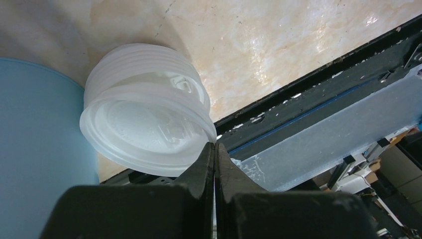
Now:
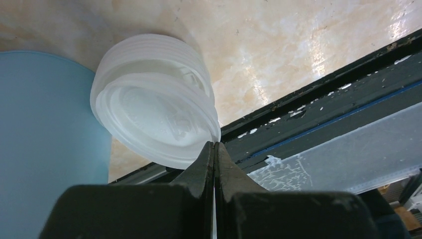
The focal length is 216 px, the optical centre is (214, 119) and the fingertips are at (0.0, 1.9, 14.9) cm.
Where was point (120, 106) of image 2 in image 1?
[106, 121]
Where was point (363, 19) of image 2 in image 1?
[313, 42]
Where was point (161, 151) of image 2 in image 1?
[152, 161]
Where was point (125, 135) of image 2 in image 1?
[112, 150]
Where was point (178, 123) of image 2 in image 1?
[172, 131]
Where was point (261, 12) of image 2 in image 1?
[235, 32]
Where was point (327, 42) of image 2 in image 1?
[285, 59]
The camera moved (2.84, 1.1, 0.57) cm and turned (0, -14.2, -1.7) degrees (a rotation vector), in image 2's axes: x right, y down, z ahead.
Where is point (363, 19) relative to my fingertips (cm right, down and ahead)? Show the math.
Same point in image 1: (313, 42)
Lens distortion: small
Without the rotation = (313, 42) rotated by (0, 14.2, 1.7) degrees = (391, 33)
Shift in x = 391 - 363 = 28 px
Pixels from centre = 391 - 214 = 177 px
Depth = (focal length * move right - pixels from centre * move ahead) / shift = (216 * 2.84 - 177 * 0.57) / 28 = (613.44 - 100.89) / 28 = 512.55 / 28 = 18.3 cm
Right of the camera ≈ 12.9 cm
Down from the camera ≈ -8.7 cm
From the fingertips = (right, down, depth) - fingertips = (12.9, -8.7, 18.3) - (0.0, 1.9, 14.9) = (12.9, -10.6, 3.4) cm
Between the fingers? no
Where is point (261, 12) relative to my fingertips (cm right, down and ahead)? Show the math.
Same point in image 1: (235, 32)
Lens distortion: small
Without the rotation = (235, 32) rotated by (0, 14.2, 1.7) degrees = (294, 28)
Shift in x = 294 - 261 = 33 px
Pixels from centre = 294 - 214 = 80 px
Depth = (focal length * move right - pixels from centre * move ahead) / shift = (216 * 2.84 - 80 * 0.57) / 33 = (613.44 - 45.6) / 33 = 567.84 / 33 = 17.2 cm
Right of the camera = (x - centre x) * depth / focal length = (261 - 214) * 17.2 / 216 = 3.7 cm
Down from the camera = (y - centre y) * depth / focal length = (12 - 119) * 17.2 / 216 = -8.5 cm
From the fingertips = (right, down, depth) - fingertips = (3.7, -8.5, 17.2) - (0.0, 1.9, 14.9) = (3.7, -10.4, 2.3) cm
Between the fingers? no
